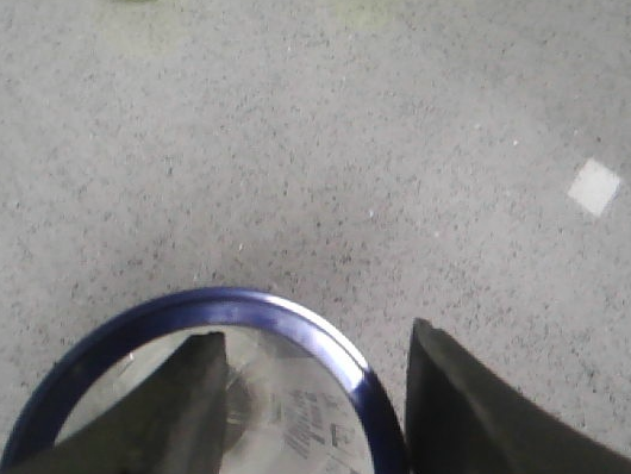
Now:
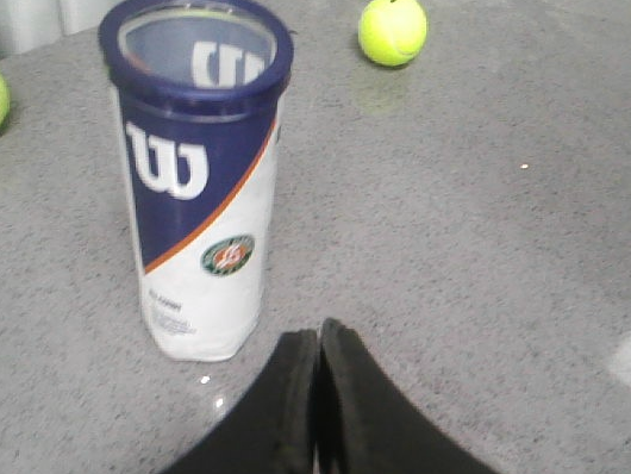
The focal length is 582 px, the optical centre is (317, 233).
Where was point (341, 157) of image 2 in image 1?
[337, 130]
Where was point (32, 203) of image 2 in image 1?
out of view
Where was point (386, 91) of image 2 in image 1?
[381, 14]
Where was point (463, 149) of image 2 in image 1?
[486, 94]
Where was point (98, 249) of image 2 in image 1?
[50, 323]
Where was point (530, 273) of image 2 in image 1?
[578, 263]
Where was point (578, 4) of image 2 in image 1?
out of view
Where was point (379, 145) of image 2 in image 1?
[382, 104]
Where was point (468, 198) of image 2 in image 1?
[498, 167]
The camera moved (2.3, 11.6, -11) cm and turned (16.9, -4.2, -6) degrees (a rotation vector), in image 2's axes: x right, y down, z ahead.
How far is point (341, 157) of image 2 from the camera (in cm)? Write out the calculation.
Match in image 1: (337, 130)
Lens distortion: small
Without the rotation = (337, 130) rotated by (-16.9, 4.2, 6) degrees = (381, 308)
Disparity in y = 308 − 157 = 151 px
Pixels from centre = 308 − 233 = 75 px
Depth = (focal length × move down − pixels from centre × move ahead) / disparity = (582 × 11.6 − 75 × (-11)) / 151 = (6751.2 − (-825)) / 151 = 7576.2 / 151 = 50.2 cm
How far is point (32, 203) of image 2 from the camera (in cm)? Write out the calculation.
Match in image 1: out of view, so can't triangulate
Depth by eye ≈ 43.2 cm
